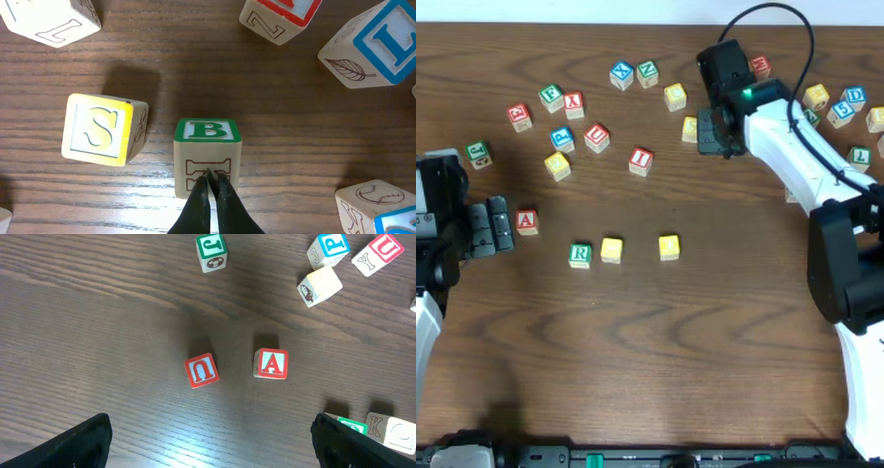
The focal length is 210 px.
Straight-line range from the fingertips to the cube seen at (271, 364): 0.140 m.
